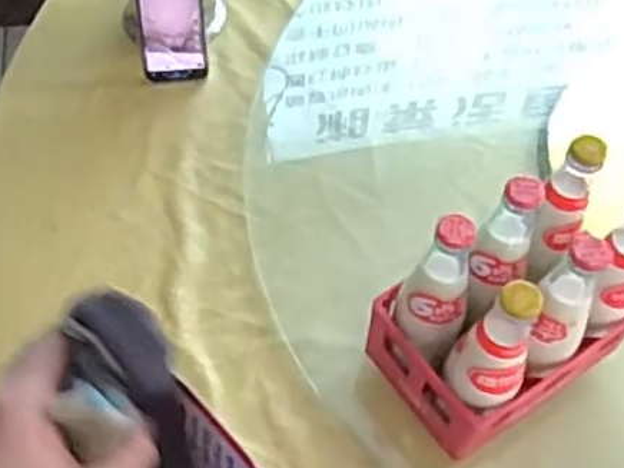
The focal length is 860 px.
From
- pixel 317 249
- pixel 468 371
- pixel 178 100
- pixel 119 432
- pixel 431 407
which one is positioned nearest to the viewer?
pixel 119 432

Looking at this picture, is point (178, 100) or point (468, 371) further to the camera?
point (178, 100)

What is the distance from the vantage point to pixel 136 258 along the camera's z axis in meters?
0.880

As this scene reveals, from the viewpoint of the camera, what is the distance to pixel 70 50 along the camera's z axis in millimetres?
1034

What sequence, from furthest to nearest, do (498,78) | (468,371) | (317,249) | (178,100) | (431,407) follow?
(498,78)
(178,100)
(317,249)
(431,407)
(468,371)

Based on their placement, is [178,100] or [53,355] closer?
[53,355]

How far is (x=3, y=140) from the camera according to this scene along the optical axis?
37.42 inches

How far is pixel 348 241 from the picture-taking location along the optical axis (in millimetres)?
900

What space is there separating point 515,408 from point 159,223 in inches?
15.64

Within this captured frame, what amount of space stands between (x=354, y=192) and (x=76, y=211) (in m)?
0.300

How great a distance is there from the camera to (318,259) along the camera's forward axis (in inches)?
34.93

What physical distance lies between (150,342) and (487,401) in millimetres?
356

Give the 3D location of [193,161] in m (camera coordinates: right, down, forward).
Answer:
(-0.130, -0.081, 0.947)

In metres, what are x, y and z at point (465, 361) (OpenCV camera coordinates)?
(0.115, 0.096, 0.674)

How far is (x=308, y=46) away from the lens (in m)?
2.432

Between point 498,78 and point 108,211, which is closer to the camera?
point 108,211

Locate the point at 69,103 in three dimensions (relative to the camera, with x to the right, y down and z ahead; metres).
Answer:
(-0.289, -0.156, 1.003)

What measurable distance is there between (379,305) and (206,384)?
0.188 m

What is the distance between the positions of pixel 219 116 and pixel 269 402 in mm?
344

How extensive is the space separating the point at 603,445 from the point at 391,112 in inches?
83.56

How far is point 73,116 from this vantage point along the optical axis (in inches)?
38.84

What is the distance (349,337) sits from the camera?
849mm

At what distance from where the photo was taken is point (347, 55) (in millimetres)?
2502
